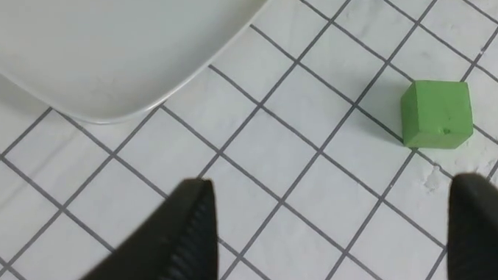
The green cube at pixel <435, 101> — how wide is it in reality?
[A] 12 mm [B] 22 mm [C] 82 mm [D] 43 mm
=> D
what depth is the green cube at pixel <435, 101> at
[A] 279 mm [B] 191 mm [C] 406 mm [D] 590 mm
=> C
